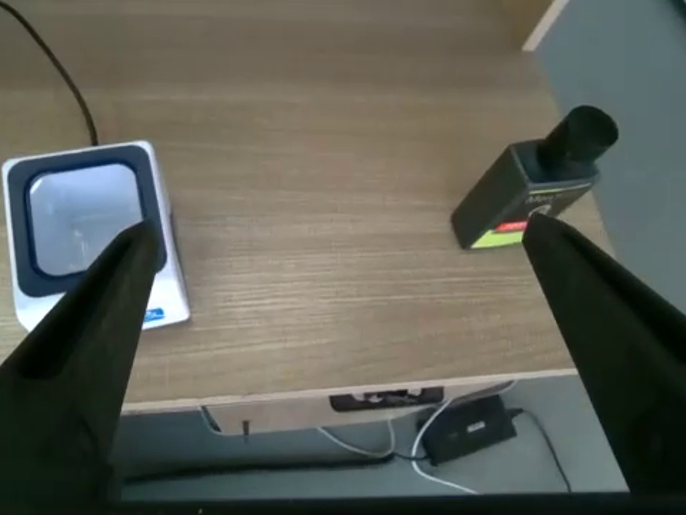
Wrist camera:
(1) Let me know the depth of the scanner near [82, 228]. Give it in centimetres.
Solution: 27.9 cm.
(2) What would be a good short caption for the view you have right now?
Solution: Scanner and dark bottle on a wooden table
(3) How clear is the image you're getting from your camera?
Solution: It's a little soft and low in detail, but the main objects are easy to make out.
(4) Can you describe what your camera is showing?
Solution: Between my two dark gripper fingers I see a wood-grain tabletop with a white and dark blue scanner-like device on the left and a dark bottle with a black cap on the right, with cables and a black power adapter below the table's edge.
